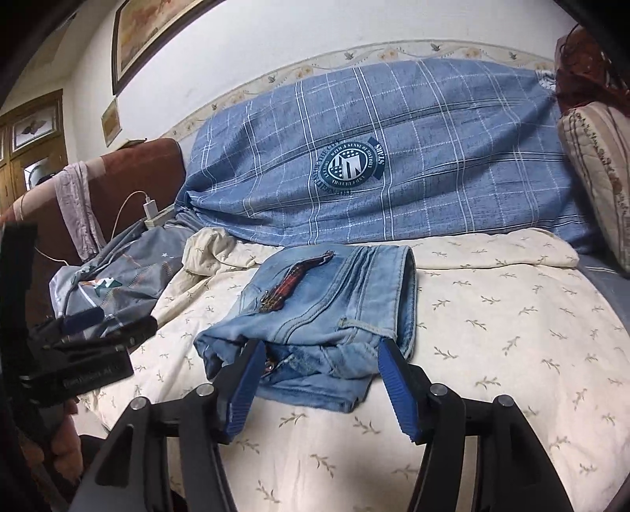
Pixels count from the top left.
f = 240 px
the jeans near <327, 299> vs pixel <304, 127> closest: The jeans near <327, 299>.
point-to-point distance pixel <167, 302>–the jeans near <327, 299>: 35.6 cm.
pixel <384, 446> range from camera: 15.1 cm.
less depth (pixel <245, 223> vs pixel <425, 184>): Pixel <425, 184>.
